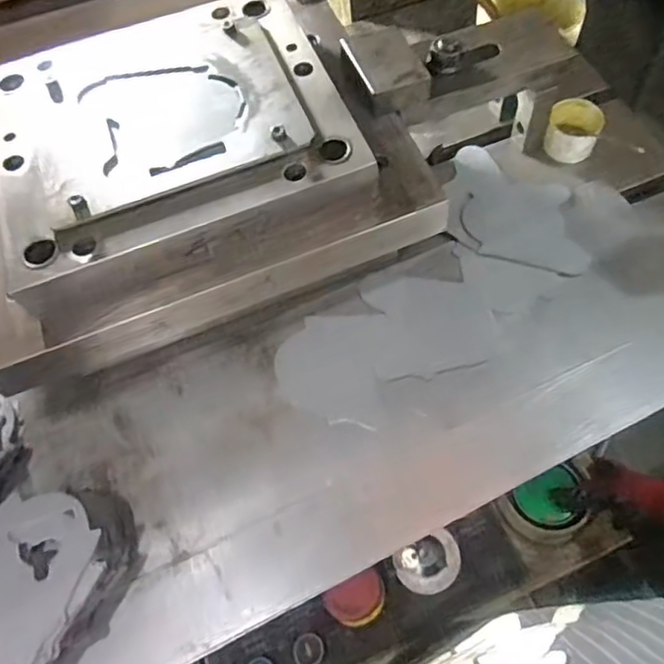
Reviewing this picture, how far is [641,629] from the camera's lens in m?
0.289

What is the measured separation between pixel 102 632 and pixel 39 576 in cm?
7.8

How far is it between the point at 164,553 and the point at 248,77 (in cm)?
45.6

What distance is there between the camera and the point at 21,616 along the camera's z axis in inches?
20.19

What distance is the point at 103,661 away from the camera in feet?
1.790

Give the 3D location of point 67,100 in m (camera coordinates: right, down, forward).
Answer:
(-0.251, -0.222, 0.564)

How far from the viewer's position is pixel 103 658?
0.546 meters

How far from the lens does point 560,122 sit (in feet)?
2.418

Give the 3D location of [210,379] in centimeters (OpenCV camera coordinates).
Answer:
(-12.9, 4.9, 64.6)

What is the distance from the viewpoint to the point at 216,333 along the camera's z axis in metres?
0.660

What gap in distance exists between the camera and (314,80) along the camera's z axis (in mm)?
550

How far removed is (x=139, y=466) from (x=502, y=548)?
1.251ft

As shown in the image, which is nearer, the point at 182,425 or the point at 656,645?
the point at 656,645

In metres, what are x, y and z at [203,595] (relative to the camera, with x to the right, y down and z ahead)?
(-0.115, 0.237, 0.559)

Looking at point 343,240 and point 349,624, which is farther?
point 349,624

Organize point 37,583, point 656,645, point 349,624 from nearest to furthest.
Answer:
point 656,645 → point 37,583 → point 349,624

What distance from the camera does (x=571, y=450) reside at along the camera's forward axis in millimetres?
584

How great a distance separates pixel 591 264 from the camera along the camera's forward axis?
0.649 metres

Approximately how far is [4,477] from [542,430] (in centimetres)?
53.7

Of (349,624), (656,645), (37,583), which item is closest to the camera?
(656,645)

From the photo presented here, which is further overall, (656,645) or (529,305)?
(529,305)

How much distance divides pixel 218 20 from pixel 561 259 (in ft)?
1.499

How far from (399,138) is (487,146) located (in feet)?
0.735
